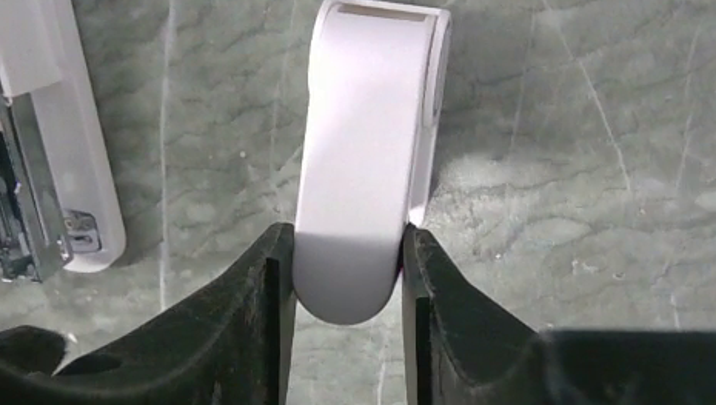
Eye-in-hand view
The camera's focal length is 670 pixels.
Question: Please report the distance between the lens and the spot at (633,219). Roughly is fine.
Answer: Around 17 centimetres.

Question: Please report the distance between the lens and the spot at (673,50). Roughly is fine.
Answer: Around 15 centimetres.

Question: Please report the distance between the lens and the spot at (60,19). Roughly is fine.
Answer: Around 18 centimetres.

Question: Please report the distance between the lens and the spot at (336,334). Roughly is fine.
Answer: Around 21 centimetres.

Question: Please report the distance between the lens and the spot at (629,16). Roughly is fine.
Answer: Around 15 centimetres.

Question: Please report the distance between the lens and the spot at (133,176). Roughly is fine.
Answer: Around 21 centimetres.

